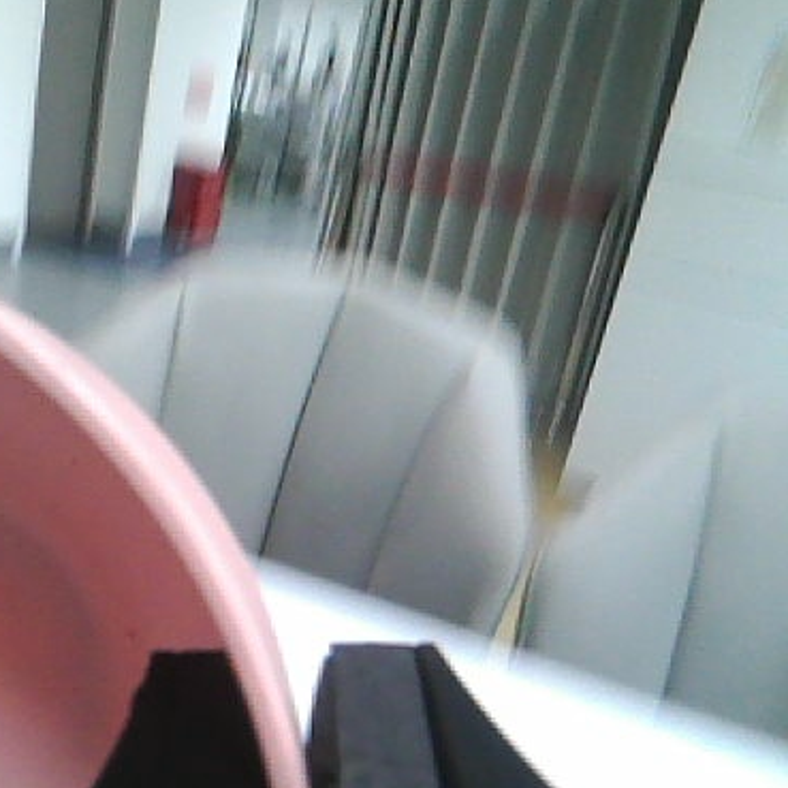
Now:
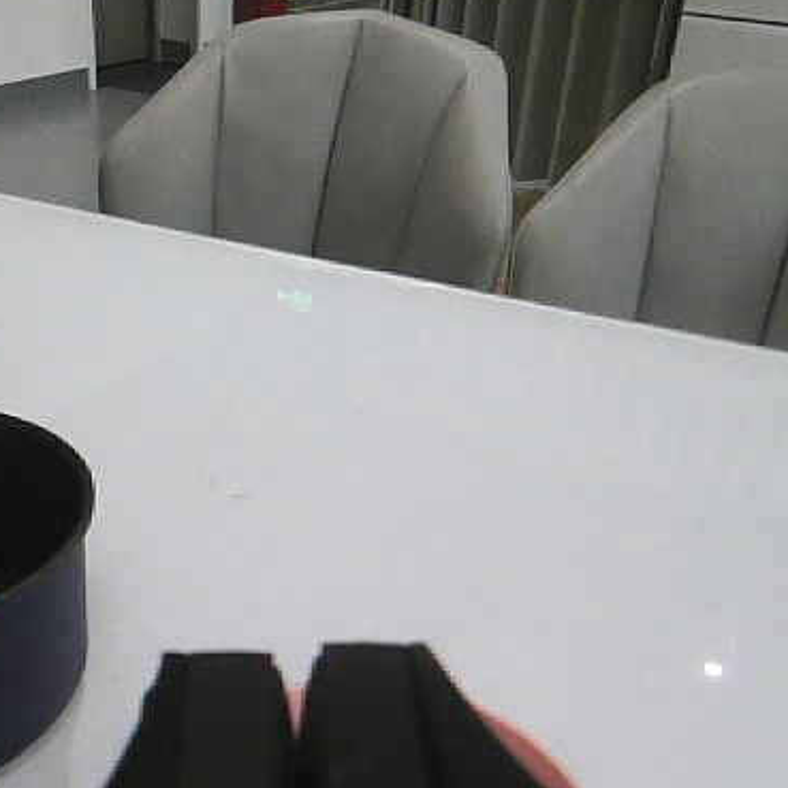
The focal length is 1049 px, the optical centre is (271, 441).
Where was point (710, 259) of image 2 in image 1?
[754, 632]
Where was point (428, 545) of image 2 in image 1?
out of view
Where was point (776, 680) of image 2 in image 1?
out of view
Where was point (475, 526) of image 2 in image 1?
out of view
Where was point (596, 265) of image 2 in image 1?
[620, 624]
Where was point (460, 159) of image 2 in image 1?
[460, 467]
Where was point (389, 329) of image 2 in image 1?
hidden
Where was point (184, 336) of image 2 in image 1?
hidden
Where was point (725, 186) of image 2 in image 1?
[776, 547]
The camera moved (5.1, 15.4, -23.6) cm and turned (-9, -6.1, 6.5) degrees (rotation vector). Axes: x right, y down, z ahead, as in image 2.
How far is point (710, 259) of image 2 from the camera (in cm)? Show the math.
In image 1: (754, 632)
Lens distortion: small
With the camera's turn undone = (754, 632) rotated by (9, 6.1, -6.5) degrees = (900, 407)
Parallax in x = 900 − 710 = 190 px
Pixels from centre = 900 − 271 = 629 px
Depth = (focal length × move right − pixels from centre × move ahead) ÷ parallax = (1049 × 5.1 − 629 × (-23.6)) ÷ 190 = (5349.9 − (-14844.4)) ÷ 190 = 20194.3 ÷ 190 = 106.3 cm
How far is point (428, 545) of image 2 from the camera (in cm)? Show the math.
In image 1: out of view, so can't triangulate
Depth ≈ 55.1 cm
